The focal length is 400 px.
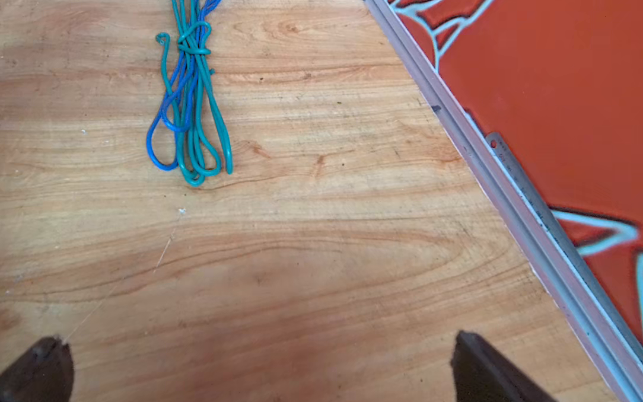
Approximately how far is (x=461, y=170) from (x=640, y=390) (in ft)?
0.481

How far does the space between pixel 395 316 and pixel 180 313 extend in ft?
0.341

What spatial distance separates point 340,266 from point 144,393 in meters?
0.105

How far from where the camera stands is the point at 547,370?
232mm

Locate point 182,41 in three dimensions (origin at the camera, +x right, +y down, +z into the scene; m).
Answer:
(-0.097, -0.104, 0.256)

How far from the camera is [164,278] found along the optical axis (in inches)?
7.21

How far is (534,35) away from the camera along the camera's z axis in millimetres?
327

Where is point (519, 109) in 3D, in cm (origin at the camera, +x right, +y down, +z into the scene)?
(15.8, -7.2, 34.7)

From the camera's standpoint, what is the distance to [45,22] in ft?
0.777

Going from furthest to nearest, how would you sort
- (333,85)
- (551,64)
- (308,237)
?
(551,64) > (333,85) > (308,237)

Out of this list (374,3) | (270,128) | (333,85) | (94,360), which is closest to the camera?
(94,360)

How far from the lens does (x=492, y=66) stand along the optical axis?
36.2 centimetres

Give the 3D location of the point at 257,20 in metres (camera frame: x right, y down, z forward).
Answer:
(-0.053, -0.140, 0.309)

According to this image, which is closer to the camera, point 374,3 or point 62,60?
point 62,60

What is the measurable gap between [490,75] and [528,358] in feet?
0.734

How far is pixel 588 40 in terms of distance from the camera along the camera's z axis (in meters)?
0.295

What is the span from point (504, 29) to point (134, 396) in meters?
0.358

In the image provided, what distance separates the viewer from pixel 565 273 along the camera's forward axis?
12.25 inches

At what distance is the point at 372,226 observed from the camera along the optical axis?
24.0 centimetres

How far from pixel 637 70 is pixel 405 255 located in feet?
0.620

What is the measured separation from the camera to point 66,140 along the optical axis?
19.9 centimetres

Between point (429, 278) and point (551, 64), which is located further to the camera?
point (551, 64)
